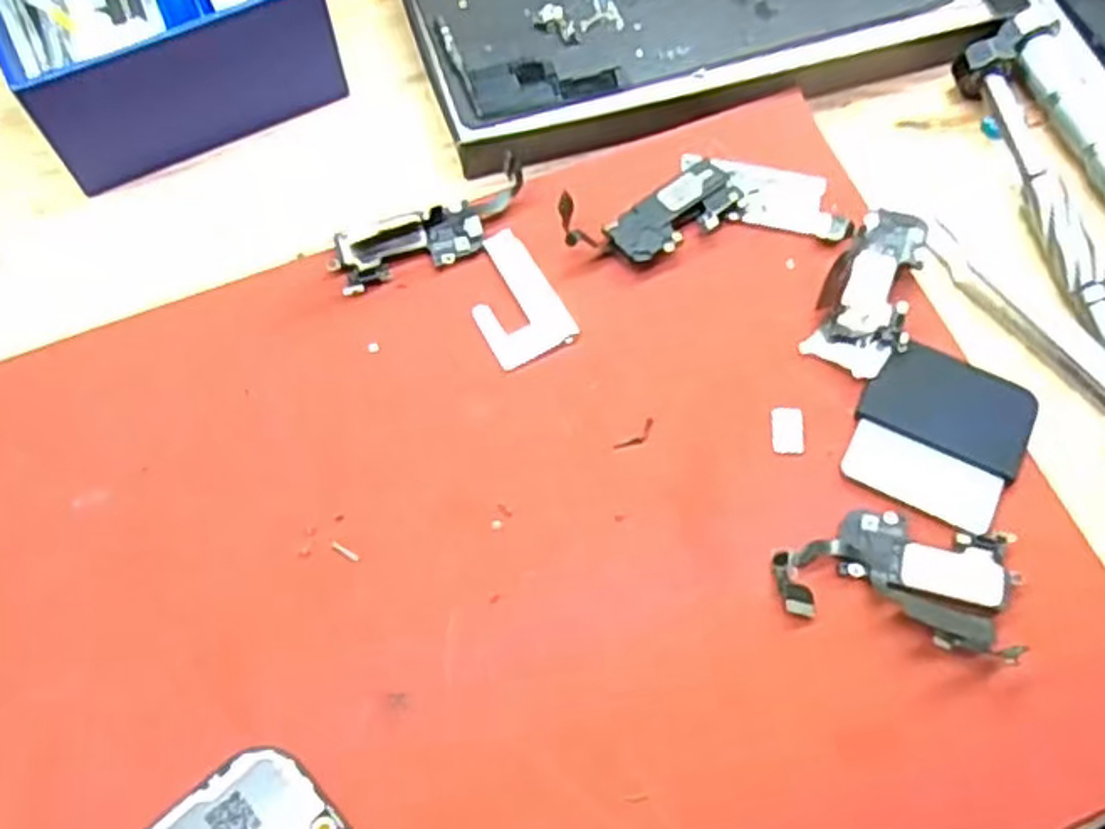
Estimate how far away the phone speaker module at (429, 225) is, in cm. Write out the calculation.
Edges: (332, 271), (523, 182)
True size ≈ 5.5 cm
Size in the image = √((523 − 332)² + (271 − 182)²) = 211 px
Focal length ≈ 990 px
Distance from the camera = focal length × true size ÷ size in the image = 990 × 5.5 ÷ 211 = 25.8 cm
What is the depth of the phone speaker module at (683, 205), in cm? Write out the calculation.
Edges: (562, 224), (825, 191)
True size ≈ 7.0 cm
Size in the image = √((825 − 562)² + (224 − 191)²) = 265 px
Distance from the camera = focal length × true size ÷ size in the image = 990 × 7.0 ÷ 265 = 26.2 cm
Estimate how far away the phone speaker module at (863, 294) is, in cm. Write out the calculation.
Edges: (913, 214), (851, 375)
True size ≈ 4.4 cm
Size in the image = √((913 − 851)² + (375 − 214)²) = 173 px
Distance from the camera = focal length × true size ÷ size in the image = 990 × 4.4 ÷ 173 = 25.2 cm
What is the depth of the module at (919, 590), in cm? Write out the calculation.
Edges: (777, 551), (1009, 601)
True size ≈ 5.4 cm
Size in the image = √((1009 − 777)² + (601 − 551)²) = 237 px
Distance from the camera = focal length × true size ÷ size in the image = 990 × 5.4 ÷ 237 = 22.6 cm
